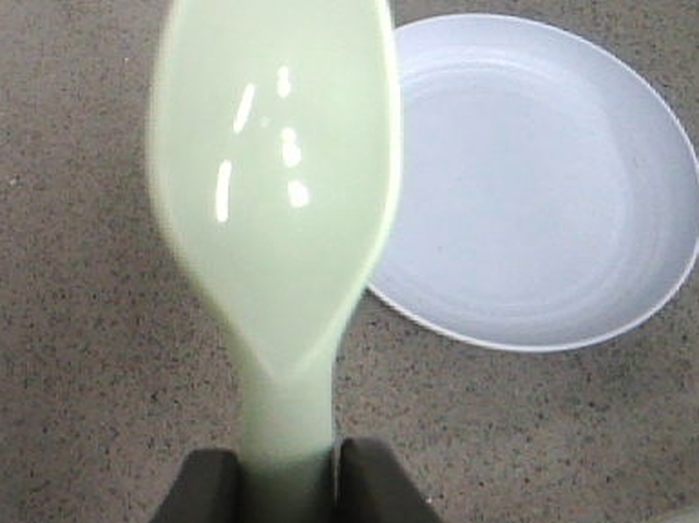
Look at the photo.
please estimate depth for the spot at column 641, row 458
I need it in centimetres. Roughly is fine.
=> I'd say 47 cm.
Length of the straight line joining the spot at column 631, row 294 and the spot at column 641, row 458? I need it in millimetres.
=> They're about 88 mm apart.
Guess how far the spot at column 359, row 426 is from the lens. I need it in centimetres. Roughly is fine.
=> It's 45 cm away.
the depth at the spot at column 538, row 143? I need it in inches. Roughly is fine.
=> Maybe 21 in.
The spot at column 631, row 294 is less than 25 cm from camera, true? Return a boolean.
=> False
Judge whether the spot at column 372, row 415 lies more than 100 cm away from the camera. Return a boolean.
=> False
